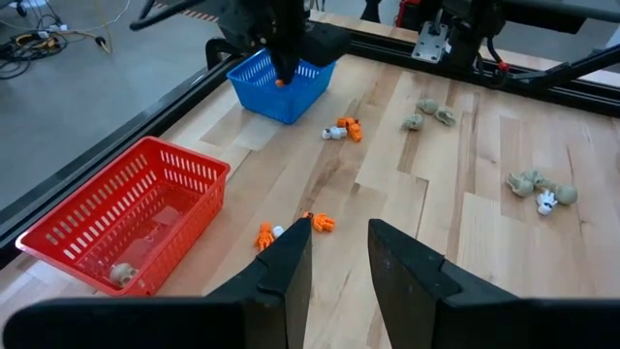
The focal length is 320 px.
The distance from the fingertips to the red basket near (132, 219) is 30.9 cm.
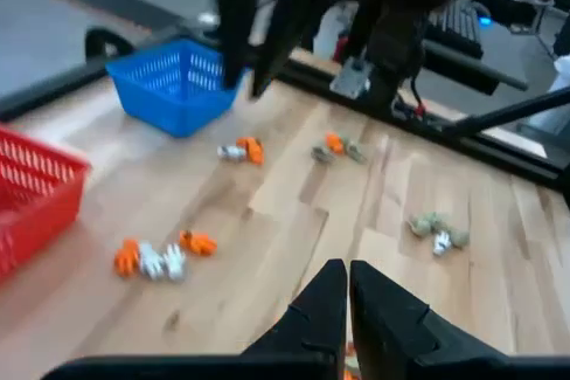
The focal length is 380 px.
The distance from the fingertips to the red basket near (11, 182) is 37.5 cm.
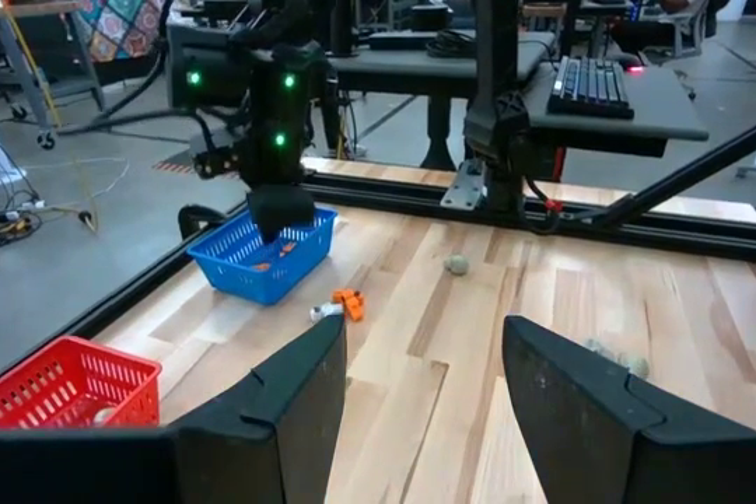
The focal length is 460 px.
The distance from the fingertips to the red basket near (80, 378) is 40.8 cm.
